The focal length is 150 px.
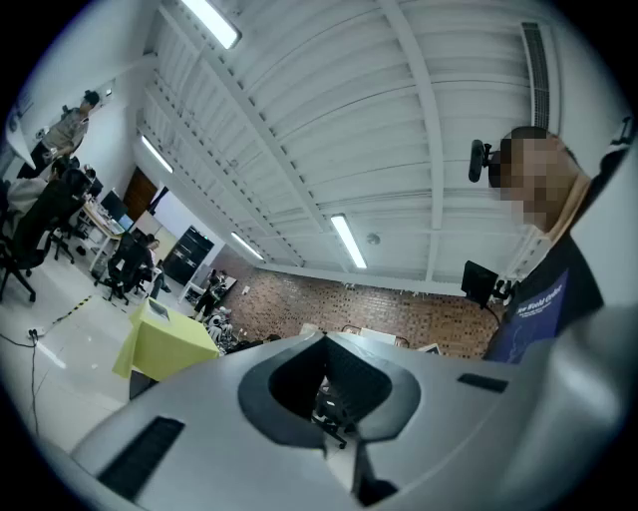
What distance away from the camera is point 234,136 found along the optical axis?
65.62 inches

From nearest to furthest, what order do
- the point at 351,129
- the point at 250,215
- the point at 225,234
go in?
the point at 351,129
the point at 250,215
the point at 225,234

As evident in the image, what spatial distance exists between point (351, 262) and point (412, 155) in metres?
2.397

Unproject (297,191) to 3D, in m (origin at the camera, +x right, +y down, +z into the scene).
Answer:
(-0.343, -0.914, 1.978)

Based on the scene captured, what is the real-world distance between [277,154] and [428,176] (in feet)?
5.844

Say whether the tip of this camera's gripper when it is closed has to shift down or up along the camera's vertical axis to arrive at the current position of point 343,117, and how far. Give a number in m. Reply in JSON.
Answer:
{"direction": "up", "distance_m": 1.434}

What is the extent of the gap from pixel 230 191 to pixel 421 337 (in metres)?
4.238

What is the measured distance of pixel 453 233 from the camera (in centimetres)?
161.5

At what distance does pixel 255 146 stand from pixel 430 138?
82.71 inches

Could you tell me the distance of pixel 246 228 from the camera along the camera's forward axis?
12.976 feet

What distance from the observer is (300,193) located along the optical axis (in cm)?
202.6

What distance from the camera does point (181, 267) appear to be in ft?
21.854

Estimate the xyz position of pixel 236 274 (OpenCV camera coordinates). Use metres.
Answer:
(-3.534, 0.751, 5.717)

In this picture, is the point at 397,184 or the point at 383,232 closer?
the point at 397,184

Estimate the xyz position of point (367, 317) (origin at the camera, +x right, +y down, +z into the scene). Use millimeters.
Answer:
(821, 1114, 2575)

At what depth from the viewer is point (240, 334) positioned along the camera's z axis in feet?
11.863

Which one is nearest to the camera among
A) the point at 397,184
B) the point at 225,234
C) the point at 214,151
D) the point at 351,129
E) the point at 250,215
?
the point at 351,129

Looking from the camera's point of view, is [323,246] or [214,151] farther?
[323,246]

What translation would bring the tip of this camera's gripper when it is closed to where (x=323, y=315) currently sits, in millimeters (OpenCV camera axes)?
(17, 1170, 2883)

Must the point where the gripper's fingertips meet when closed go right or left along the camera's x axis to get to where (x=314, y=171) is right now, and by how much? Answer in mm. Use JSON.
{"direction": "left", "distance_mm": 111}

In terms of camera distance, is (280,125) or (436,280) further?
(436,280)

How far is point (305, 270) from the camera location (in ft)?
13.202

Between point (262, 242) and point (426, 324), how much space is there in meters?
4.416

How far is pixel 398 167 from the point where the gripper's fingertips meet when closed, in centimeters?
183.6

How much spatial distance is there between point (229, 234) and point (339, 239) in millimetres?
3609

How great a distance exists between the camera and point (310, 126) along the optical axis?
4.395 ft

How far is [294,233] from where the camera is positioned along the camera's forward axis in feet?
10.740
